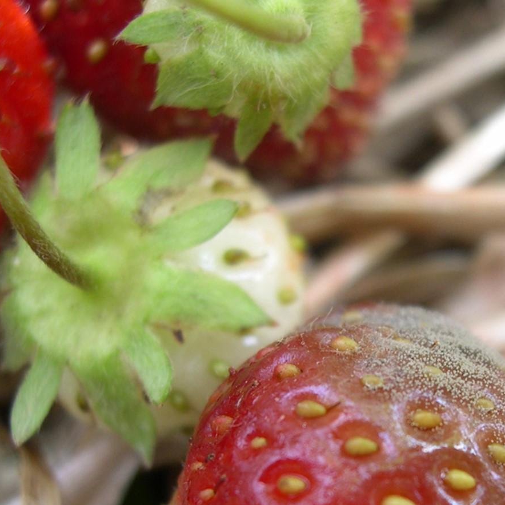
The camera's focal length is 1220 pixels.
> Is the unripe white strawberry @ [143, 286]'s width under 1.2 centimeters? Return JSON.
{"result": false}
